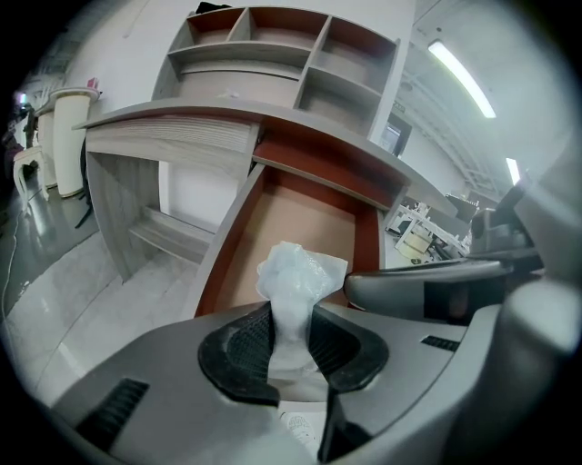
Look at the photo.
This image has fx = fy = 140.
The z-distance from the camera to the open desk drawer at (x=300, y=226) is 21.2 cm.
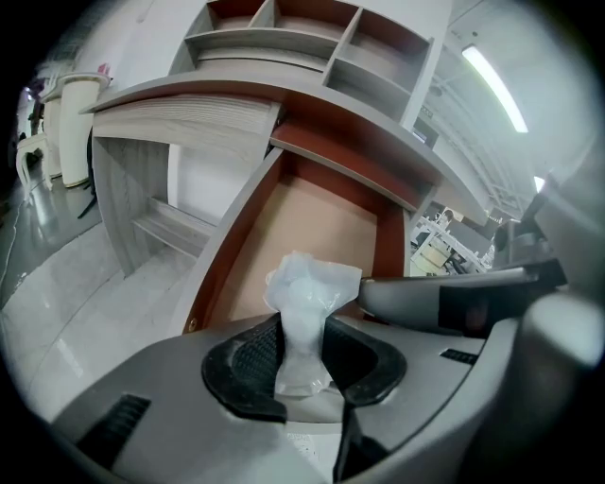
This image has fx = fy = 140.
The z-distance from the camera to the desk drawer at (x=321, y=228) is 19.6 cm.
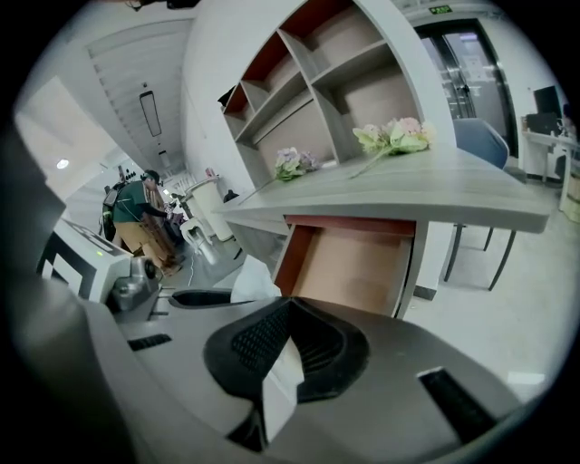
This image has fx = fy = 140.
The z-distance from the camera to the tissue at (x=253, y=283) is 11.9 cm.
